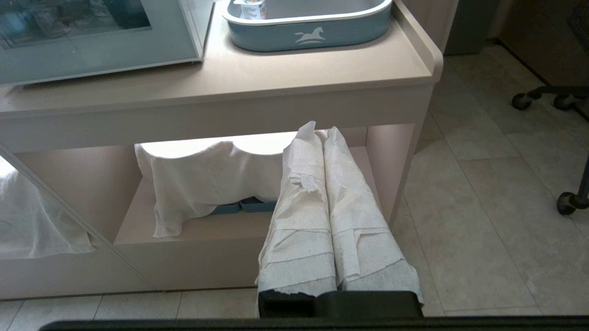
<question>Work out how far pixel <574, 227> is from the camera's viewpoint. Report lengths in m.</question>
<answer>1.231</answer>
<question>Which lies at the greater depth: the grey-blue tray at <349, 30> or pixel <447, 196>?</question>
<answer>pixel <447, 196></answer>
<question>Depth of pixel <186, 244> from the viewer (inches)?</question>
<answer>35.1</answer>
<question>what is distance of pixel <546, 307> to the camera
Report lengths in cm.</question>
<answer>103.8</answer>
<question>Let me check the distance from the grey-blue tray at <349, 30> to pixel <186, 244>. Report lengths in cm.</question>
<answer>73.0</answer>
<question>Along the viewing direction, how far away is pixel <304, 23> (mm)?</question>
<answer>542</answer>
